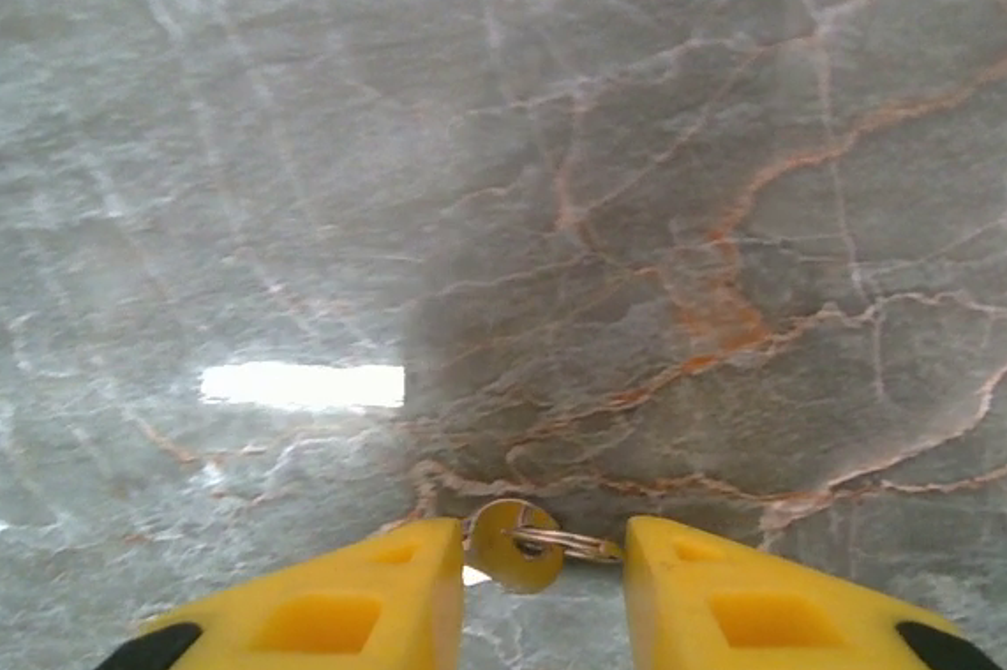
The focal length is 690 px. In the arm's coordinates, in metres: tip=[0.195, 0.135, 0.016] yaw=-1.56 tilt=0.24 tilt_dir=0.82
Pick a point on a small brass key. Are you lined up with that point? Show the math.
Small brass key: pixel (510, 549)
Where the gripper would land: (548, 531)
Error right in the image ≈ -0.006 m
Error up in the image ≈ -0.003 m
Image right, in the arm's axes = (cos(yaw), sin(yaw)) = (cos(-1.56), sin(-1.56)) = (0.011, -1.000)
Image up, in the arm's axes = (-sin(yaw), cos(yaw)) = (1.000, 0.011)
Move = error right * image right + error up * image up = -0.006 * (0.011, -1.000) + (-0.003) * (1.000, 0.011) = (-0.003, 0.006) m
Target = tip + move = (0.195, 0.135) + (-0.003, 0.006) = (0.192, 0.141) m
Distance to move = sqrt((-0.003)^2 + 0.006^2) = 0.007 m
Lined up (within 0.02 m)? 0.007 < 0.02, so yes
